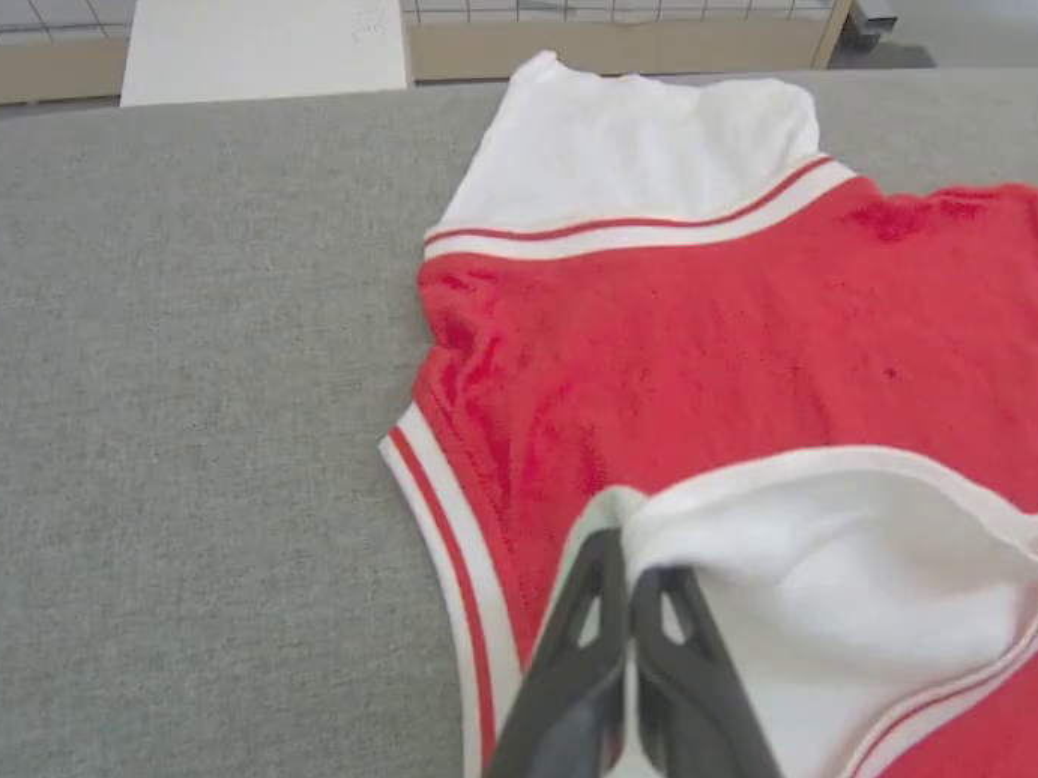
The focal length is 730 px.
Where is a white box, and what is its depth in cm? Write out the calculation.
Pixel: (268, 39)
Edge pixels: (128, 46), (407, 46)
Span in the image = 407 − 128 = 279 px
Real span ≈ 23.5 cm
Depth = focal length × real span ÷ span in the image = 730 × 23.5 ÷ 279 = 61.5 cm
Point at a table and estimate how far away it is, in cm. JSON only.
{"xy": [18, 439], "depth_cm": 21.2}
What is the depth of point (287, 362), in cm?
22.8
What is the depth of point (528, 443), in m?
0.218
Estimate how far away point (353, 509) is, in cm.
20.9
